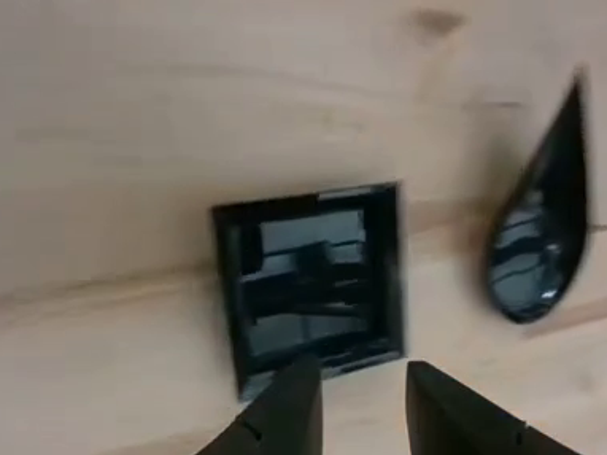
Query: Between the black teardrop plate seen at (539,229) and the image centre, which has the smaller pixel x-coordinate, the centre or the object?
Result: the centre
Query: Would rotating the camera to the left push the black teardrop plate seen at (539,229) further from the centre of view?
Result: yes
